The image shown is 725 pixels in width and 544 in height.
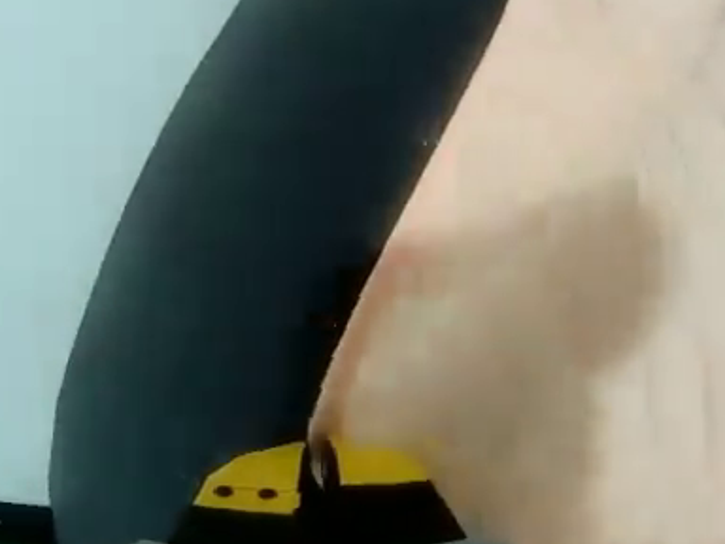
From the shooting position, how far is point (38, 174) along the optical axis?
0.251m

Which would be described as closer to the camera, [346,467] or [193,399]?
[346,467]

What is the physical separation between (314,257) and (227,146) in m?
0.115

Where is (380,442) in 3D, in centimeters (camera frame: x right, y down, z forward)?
(0.6, 4.6, 10.1)

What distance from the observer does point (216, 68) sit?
27.3 cm

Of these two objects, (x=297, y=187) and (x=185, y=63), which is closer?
(x=297, y=187)

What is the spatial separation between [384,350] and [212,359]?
99 millimetres

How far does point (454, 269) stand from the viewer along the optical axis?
0.339ft

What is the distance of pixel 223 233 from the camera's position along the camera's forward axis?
0.629 ft

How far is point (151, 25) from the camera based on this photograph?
281 millimetres

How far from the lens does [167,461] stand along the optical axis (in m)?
0.172

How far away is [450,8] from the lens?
0.143 metres

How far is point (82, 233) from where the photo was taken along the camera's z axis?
29.9cm

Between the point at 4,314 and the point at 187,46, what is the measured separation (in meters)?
0.312

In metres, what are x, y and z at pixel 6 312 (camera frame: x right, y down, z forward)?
(-0.320, 0.038, 0.255)

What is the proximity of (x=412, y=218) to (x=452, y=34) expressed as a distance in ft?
0.286

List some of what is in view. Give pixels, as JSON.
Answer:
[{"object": "peach towel", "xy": [648, 267]}]

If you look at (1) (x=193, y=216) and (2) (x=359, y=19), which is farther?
(1) (x=193, y=216)
